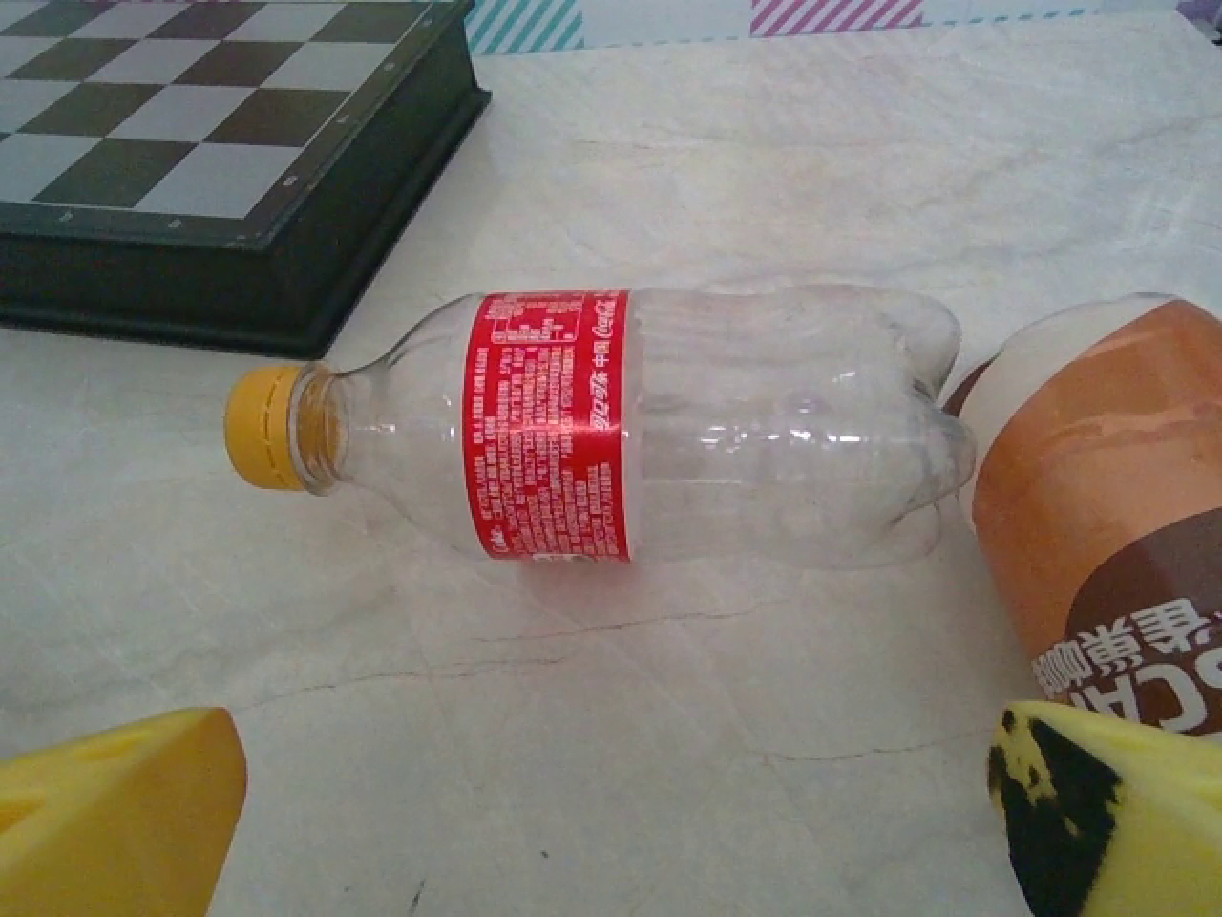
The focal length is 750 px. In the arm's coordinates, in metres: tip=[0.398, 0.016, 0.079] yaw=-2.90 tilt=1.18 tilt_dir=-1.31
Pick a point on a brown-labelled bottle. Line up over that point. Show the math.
Brown-labelled bottle: pixel (1108, 507)
Going straight down, the gripper lands at: (634, 872)
Gap right in the picture ≈ 0.083 m
Gap up in the picture ≈ 0.040 m
Picture right, in the arm's axes = (cos(yaw), sin(yaw)) = (cos(-2.90), sin(-2.90)) = (-0.971, -0.239)
Picture up, in the arm's axes = (-sin(yaw), cos(yaw)) = (0.239, -0.971)
Move = gap right × picture right + gap up × picture up = 0.083 × (-0.971, -0.239) + 0.040 × (0.239, -0.971) = (-0.071, -0.059) m
Goal = tip + move = (0.398, 0.016) + (-0.071, -0.059) = (0.327, -0.043) m
Length of the move = √((-0.071)² + (-0.059)²) = 0.092 m
Already lined up (within 0.02 m)? 0.092 ≥ 0.02, so no
